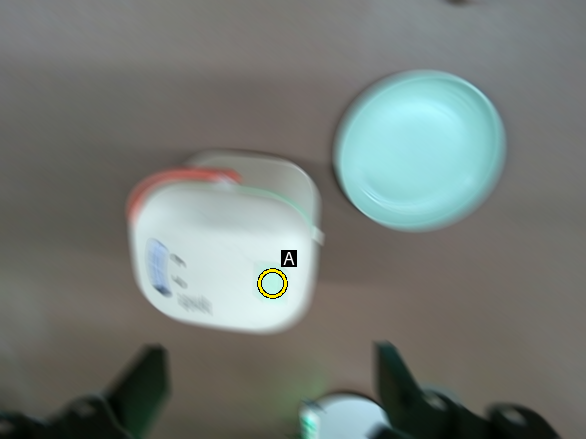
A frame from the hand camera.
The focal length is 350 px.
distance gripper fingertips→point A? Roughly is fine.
~8 inches
